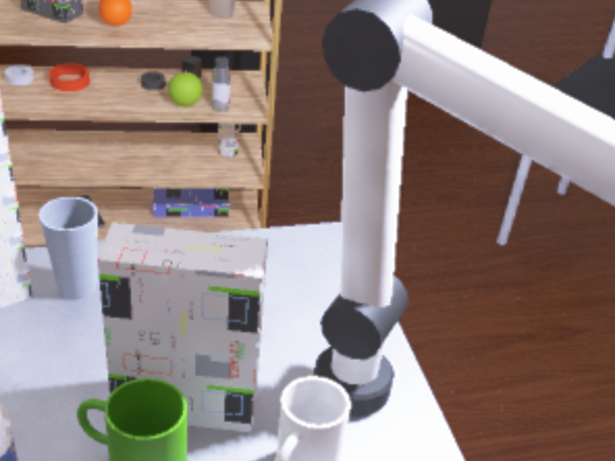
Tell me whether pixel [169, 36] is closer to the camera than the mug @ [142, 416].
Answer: No.
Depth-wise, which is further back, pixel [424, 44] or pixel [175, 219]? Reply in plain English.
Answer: Of the pair pixel [424, 44] and pixel [175, 219], the one farther out is pixel [175, 219].
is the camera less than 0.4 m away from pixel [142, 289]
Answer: No.
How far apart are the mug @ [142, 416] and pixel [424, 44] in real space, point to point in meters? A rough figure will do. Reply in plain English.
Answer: As the crow flies, the mug @ [142, 416] to pixel [424, 44] is 0.5 m.
